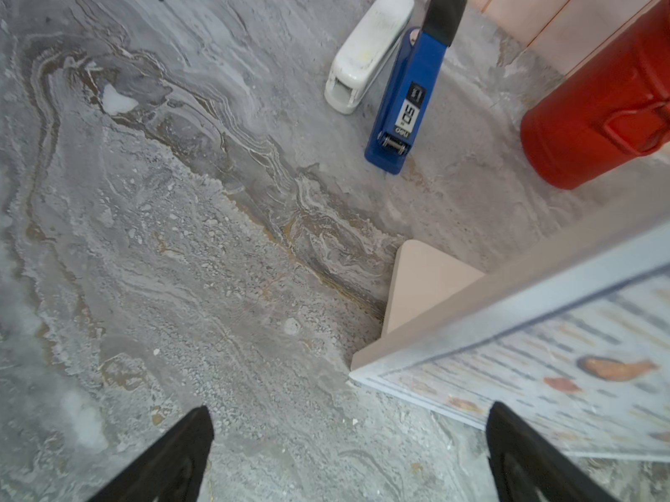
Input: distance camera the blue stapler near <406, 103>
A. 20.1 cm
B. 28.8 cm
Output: A.
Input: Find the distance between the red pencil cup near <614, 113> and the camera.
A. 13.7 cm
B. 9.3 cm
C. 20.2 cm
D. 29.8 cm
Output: C.
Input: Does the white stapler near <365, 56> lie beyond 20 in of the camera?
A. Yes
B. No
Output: B.
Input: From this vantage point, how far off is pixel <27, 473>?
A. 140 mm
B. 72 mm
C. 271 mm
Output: A.
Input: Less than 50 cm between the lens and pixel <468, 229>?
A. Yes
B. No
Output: A.
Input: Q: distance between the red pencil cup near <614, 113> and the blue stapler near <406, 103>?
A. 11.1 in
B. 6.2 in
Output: B.
